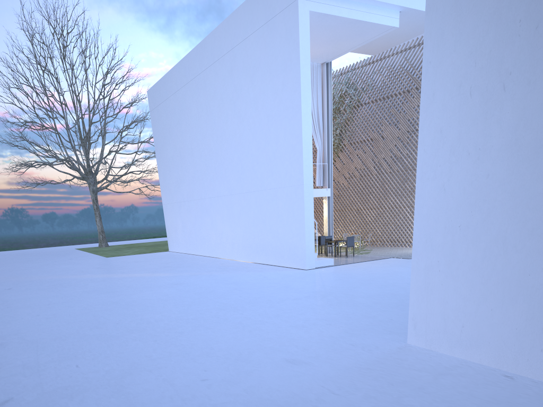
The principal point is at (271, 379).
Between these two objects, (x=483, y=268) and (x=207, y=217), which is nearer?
(x=483, y=268)

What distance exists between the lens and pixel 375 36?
25.0 ft

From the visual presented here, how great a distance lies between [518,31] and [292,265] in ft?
19.4

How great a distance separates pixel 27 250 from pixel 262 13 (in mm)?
16174

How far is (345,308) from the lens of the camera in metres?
4.63

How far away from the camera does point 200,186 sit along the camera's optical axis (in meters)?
10.7

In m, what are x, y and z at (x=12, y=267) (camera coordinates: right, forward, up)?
(-6.93, 11.70, 2.98)

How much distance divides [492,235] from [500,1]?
116cm

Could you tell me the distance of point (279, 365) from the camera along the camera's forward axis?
3.06 meters

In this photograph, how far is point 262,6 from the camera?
705 centimetres

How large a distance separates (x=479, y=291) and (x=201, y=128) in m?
9.29

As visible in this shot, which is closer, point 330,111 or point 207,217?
point 330,111

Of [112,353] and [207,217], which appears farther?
[207,217]

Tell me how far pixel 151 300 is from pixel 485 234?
430 cm

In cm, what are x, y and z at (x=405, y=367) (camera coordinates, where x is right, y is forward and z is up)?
(88, 288, 7)

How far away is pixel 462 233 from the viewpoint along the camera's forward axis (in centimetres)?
275

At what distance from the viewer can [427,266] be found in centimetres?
304

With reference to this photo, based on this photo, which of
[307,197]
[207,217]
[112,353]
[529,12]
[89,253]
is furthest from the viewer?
[89,253]

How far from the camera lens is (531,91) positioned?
2.23 m

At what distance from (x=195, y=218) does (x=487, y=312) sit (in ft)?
32.9

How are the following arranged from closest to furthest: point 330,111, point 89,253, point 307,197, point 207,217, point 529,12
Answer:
point 529,12 → point 307,197 → point 330,111 → point 207,217 → point 89,253

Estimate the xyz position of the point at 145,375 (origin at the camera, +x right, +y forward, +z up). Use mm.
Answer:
(-874, 3026, 20)

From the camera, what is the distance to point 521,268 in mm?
2485
